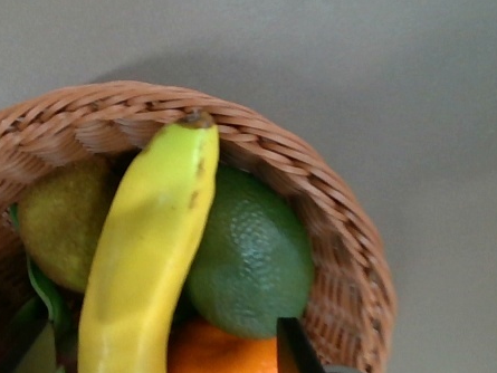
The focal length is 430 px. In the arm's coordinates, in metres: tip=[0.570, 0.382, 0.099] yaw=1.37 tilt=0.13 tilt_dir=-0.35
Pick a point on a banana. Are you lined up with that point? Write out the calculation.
Banana: at (141, 284)
Where the gripper would land: (166, 317)
Gap right in the image ~ -0.010 m
Gap up in the image ~ 0.017 m
Image right, in the arm's axes = (cos(yaw), sin(yaw)) = (cos(1.37), sin(1.37)) = (0.199, 0.980)
Image up, in the arm's axes = (-sin(yaw), cos(yaw)) = (-0.980, 0.199)
Move = gap right * image right + gap up * image up = -0.010 * (0.199, 0.980) + 0.017 * (-0.980, 0.199) = (-0.019, -0.006) m
Target = tip + move = (0.570, 0.382) + (-0.019, -0.006) = (0.551, 0.376) m
Distance to move = sqrt((-0.019)**2 + (-0.006)**2) = 0.01992 m
Lined up (within 0.02 m)? 0.01992 < 0.02, so yes
